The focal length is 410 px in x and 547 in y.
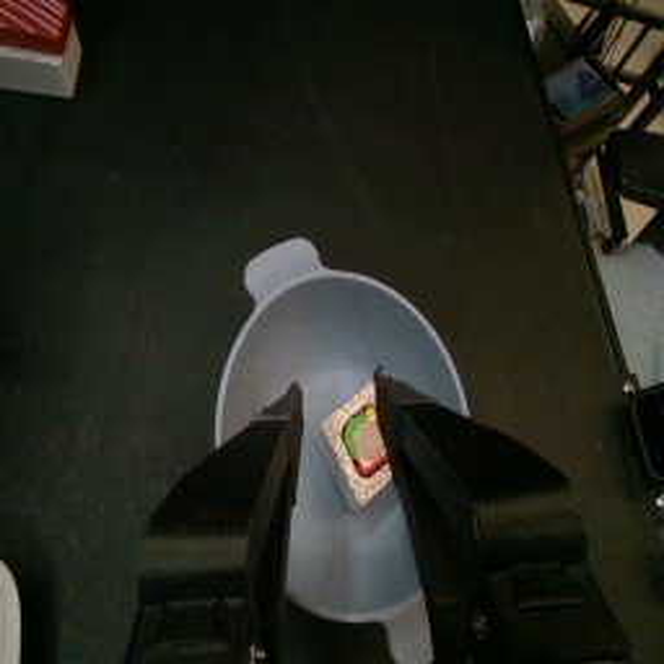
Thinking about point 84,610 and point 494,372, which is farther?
point 494,372

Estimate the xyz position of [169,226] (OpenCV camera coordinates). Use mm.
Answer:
(-109, -54, 269)

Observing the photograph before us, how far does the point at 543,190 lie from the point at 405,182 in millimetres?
126

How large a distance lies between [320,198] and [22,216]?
0.192m

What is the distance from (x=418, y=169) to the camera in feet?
1.064

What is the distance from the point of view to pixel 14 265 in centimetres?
24.2

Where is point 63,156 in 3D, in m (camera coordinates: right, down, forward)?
(-0.181, -0.090, 0.270)

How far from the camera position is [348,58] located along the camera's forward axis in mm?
347

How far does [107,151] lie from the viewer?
27.7 centimetres

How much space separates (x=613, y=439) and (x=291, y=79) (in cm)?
31.7

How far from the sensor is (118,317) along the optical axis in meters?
0.245

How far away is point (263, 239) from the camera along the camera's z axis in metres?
0.279

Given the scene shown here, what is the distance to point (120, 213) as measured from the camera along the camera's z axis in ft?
0.871

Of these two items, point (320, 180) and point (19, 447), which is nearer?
point (19, 447)

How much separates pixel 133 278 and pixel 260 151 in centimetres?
11.4

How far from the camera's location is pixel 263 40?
0.335 metres
